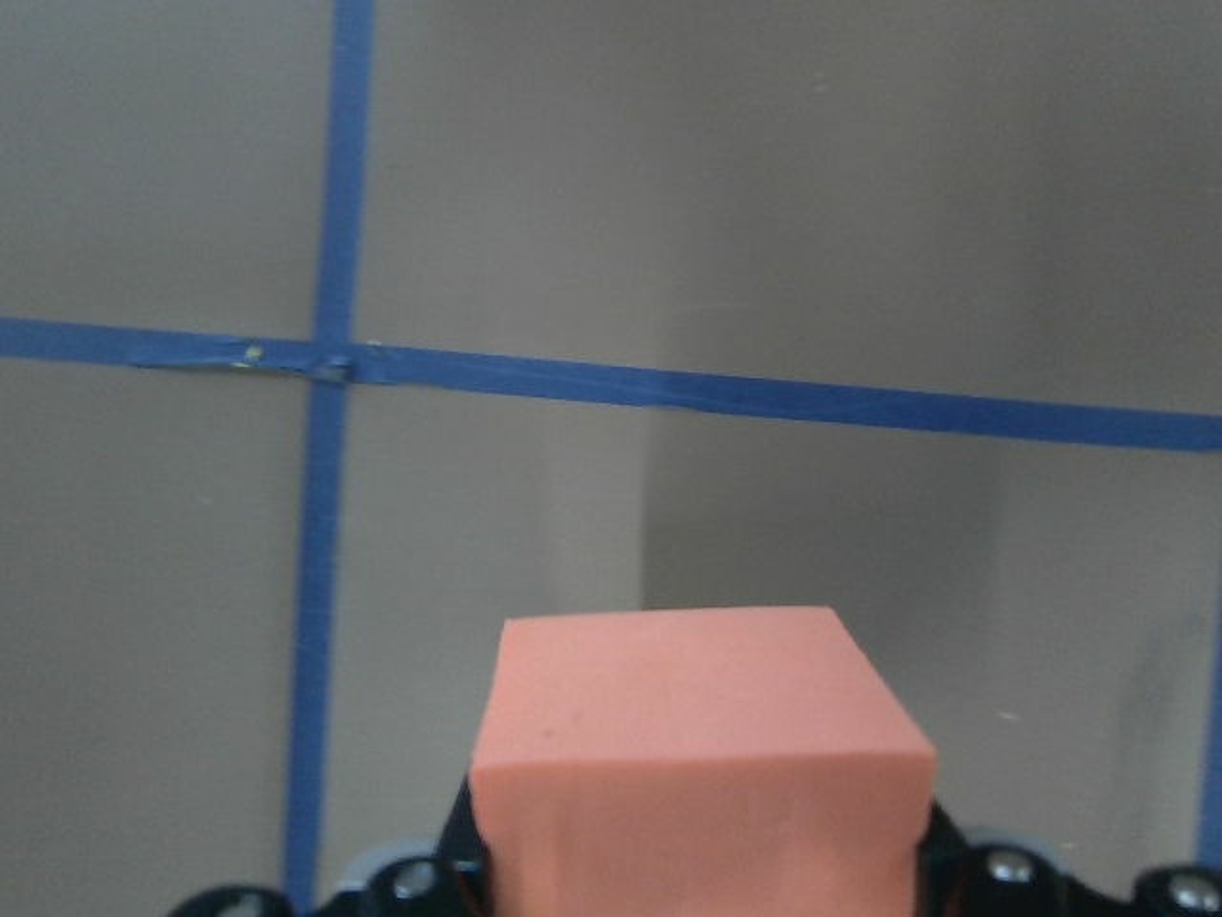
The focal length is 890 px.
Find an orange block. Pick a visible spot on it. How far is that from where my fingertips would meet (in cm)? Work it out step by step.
Where the fingertips would meet: at (681, 780), depth ≈ 16.0 cm
Orange block: at (715, 763), depth ≈ 11.6 cm
Forward = object depth − fingertip depth = 11.6 − 16.0 = -4.4 cm
Right of the fingertips ≈ 0.1 cm
Down from the fingertips ≈ -1.8 cm
Total distance = √(forward² + right² + down²) = √((-4.4)² + 0.1² + (-1.8)²) = 4.8 cm
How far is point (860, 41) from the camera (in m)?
0.224
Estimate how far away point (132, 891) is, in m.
0.235
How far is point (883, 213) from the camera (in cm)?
22.6
